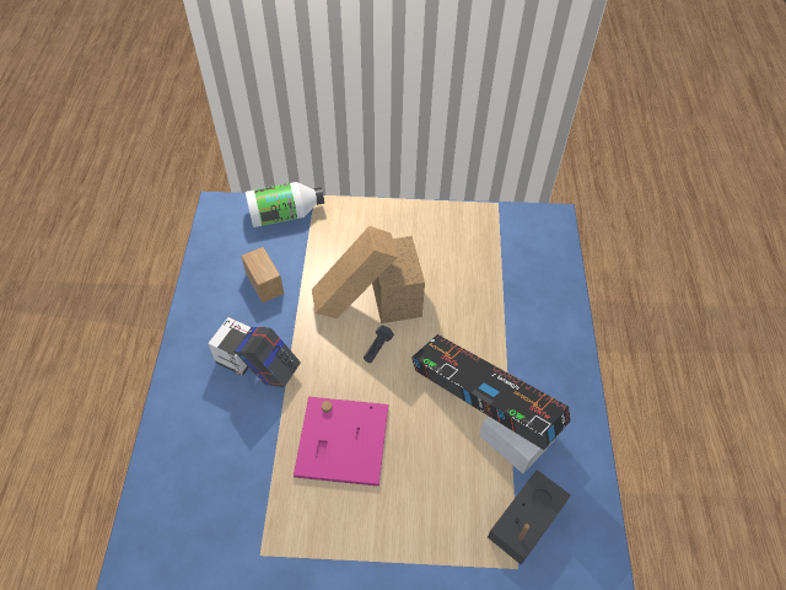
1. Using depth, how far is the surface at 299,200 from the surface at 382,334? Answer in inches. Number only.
11
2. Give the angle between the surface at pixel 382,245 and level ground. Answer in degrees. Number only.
35
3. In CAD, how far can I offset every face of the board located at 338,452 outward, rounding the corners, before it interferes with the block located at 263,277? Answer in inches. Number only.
8
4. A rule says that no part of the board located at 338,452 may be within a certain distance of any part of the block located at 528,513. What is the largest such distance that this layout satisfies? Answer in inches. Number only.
6
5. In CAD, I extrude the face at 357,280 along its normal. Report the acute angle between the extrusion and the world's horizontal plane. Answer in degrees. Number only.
0
